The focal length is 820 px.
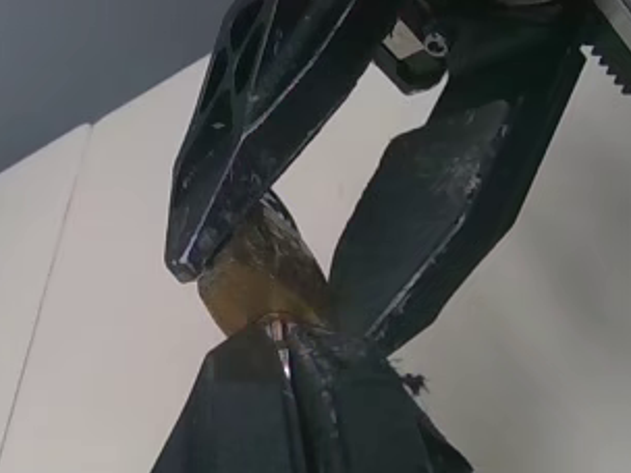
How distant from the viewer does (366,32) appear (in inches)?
4.82

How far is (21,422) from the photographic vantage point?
385 millimetres

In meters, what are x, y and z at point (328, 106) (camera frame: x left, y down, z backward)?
(-0.002, -0.019, -0.121)

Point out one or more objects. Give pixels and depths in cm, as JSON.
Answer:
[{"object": "key", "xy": [272, 328], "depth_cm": 9.4}]

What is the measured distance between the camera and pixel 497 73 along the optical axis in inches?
5.69

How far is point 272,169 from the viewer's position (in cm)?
11.4

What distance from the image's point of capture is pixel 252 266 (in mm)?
106

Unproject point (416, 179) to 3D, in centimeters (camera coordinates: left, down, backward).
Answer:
(-1.6, -0.9, -13.5)

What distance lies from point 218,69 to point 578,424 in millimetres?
156

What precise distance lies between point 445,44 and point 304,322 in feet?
0.267

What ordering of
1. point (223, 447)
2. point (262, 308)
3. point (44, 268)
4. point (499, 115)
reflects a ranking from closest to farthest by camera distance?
1. point (223, 447)
2. point (262, 308)
3. point (499, 115)
4. point (44, 268)

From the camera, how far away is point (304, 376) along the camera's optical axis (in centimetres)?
8.1

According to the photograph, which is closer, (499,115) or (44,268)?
(499,115)

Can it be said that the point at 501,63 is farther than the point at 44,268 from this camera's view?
No

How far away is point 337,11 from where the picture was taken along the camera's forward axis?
11.9 centimetres

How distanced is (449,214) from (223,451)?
64 millimetres

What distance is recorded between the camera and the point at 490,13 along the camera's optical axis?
15.0cm
